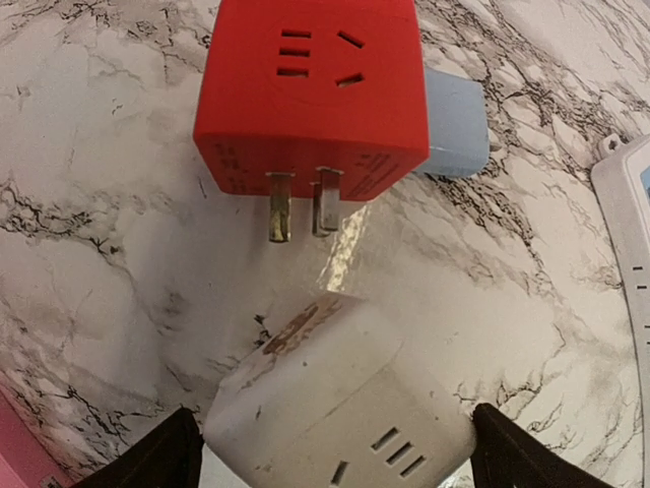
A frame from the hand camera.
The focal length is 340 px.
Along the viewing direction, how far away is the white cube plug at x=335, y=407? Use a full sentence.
The camera depth at the white cube plug at x=335, y=407 is 7.3 centimeters.
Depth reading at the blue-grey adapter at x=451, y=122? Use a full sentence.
Measured from the camera, the blue-grey adapter at x=451, y=122 is 11.9 centimeters away.
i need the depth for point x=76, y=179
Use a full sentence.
The range from the camera to point x=76, y=179 is 11.8 centimeters.
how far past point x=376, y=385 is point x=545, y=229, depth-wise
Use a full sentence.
The depth of point x=545, y=229 exceeds that of point x=376, y=385 by 8.0 centimeters.
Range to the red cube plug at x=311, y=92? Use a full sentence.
The estimated depth of the red cube plug at x=311, y=92 from the camera is 7.7 centimeters.
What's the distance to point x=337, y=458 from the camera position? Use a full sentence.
Measured from the camera, point x=337, y=458 is 7.2 centimeters away.
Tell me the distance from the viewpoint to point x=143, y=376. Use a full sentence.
Relative to the camera, point x=143, y=376 sits at a depth of 11.7 centimeters.
